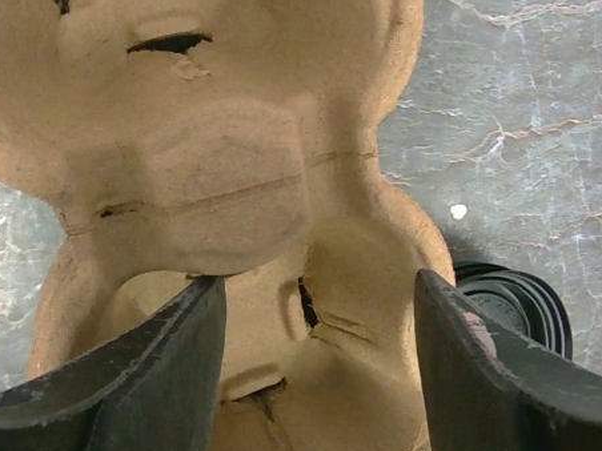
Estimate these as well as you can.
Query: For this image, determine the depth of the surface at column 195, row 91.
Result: roughly 12.3 cm
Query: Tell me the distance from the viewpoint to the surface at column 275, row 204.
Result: roughly 12.4 cm
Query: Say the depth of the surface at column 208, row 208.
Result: roughly 12.0 cm
